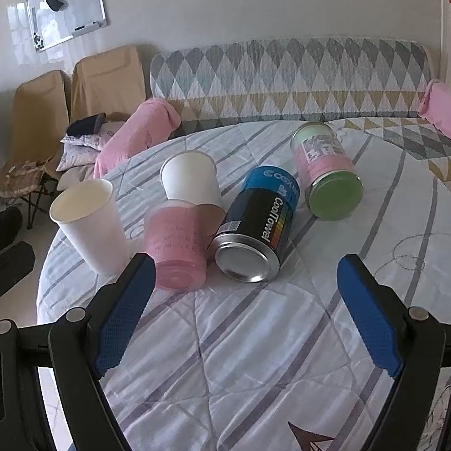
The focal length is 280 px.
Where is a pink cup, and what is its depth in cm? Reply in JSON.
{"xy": [174, 244], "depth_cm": 22.8}
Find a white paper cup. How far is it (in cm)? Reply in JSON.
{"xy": [91, 226], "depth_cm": 22.6}
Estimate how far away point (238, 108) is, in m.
1.373
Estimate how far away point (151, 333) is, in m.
0.208
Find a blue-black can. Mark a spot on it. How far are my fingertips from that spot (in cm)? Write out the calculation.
Where the fingertips would meet: at (248, 262), depth: about 12.9 cm
Blue-black can: at (259, 223), depth: about 23.3 cm
Ahead = object depth - fingertip depth = 23.3 - 12.9 = 10.4 cm
Right of the fingertips: about 1.1 cm
Down from the fingertips: about -0.4 cm
Straight-line distance = sqrt(ahead^2 + right^2 + down^2) = sqrt(10.4^2 + 1.1^2 + (-0.4)^2) = 10.5 cm
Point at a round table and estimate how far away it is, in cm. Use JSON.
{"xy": [250, 350], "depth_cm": 19.1}
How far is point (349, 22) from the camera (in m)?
1.324
